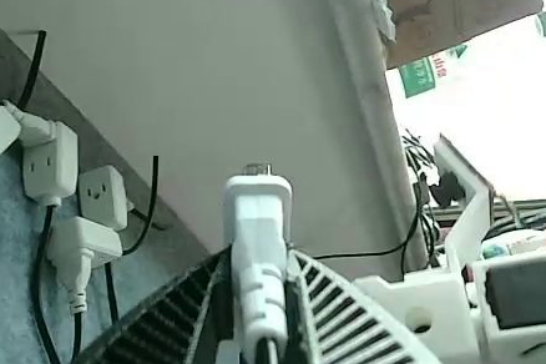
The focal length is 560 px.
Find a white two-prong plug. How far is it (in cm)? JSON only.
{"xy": [254, 248], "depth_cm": 12.4}
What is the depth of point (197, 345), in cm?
10.2
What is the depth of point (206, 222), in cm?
65.8
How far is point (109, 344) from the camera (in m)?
0.097
